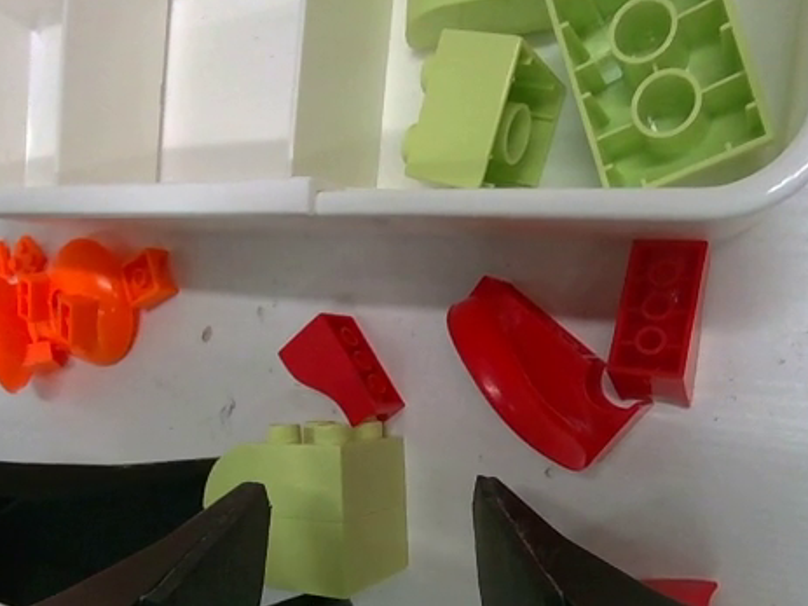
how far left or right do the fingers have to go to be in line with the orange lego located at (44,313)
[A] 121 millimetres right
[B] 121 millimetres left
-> B
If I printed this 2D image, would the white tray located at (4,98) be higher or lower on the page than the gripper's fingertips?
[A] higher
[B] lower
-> A
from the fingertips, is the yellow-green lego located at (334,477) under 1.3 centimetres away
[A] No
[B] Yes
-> A
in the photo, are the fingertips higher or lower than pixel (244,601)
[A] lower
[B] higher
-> B
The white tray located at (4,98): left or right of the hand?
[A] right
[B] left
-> B
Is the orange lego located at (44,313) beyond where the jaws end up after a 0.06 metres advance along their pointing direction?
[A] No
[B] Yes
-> B
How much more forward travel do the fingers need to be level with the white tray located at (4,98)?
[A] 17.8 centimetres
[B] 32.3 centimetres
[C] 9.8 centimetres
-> A
